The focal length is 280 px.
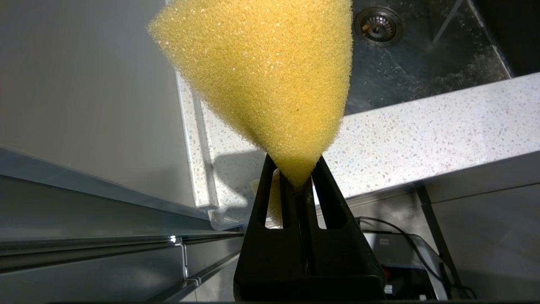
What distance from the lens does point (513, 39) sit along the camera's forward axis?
0.588m

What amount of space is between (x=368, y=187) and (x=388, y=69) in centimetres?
42.7

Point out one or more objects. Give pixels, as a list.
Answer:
- yellow sponge (270, 72)

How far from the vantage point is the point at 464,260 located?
0.910m

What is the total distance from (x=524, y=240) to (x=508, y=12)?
0.537m

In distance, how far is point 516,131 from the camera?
12.57 inches

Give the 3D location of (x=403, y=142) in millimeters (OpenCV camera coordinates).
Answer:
(153, -16, 315)

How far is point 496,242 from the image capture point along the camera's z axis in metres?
0.757

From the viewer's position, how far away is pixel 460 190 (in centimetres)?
83.8

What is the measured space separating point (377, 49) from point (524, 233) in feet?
1.895

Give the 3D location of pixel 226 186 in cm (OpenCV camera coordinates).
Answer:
(-5.0, 3.5, 31.2)

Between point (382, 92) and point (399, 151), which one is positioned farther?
point (382, 92)

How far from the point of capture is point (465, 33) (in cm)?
64.5

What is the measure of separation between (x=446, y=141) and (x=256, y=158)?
0.727 feet

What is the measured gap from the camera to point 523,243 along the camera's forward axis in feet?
2.215

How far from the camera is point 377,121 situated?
0.325 meters

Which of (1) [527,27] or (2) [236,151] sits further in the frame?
(1) [527,27]

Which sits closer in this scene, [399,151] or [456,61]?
[399,151]
